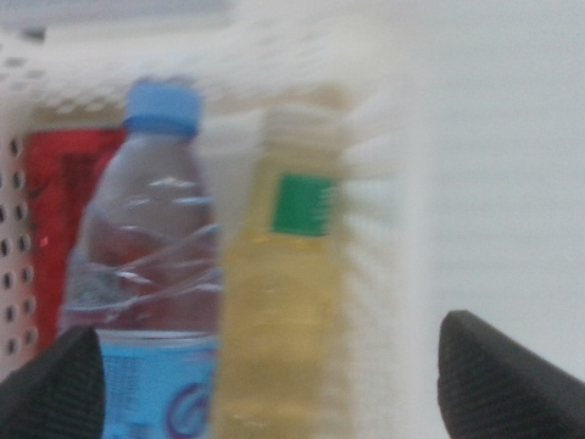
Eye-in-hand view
### Tell me the distance between the red soda can at x=63, y=214 and the point at x=5, y=49.
Options: 0.085m | 0.164m | 0.313m
0.085m

### Tell me the distance between the point at x=529, y=366 and the point at x=549, y=82.
Options: 0.866m | 0.460m | 0.245m | 1.628m
0.245m

### Tell me the distance between the point at x=492, y=274 and the point at x=135, y=161.
Options: 0.098m | 0.195m
0.195m

### Tell me the distance between the point at x=461, y=407 and the point at x=46, y=226.
Options: 0.337m | 0.212m
0.212m

### How far does the camera sit from the point at x=461, y=407?
Options: 0.113m | 0.216m | 0.059m
0.113m

### Is the point at x=529, y=366 less than 0.2m from the camera?
Options: No | Yes
Yes

### Farther one, the red soda can at x=63, y=214 or the point at x=135, y=161?
Options: the point at x=135, y=161 | the red soda can at x=63, y=214
the red soda can at x=63, y=214

### Which is closer to where the photo was taken from, the point at x=46, y=226 or the point at x=492, y=274?
Options: the point at x=46, y=226 | the point at x=492, y=274
the point at x=46, y=226

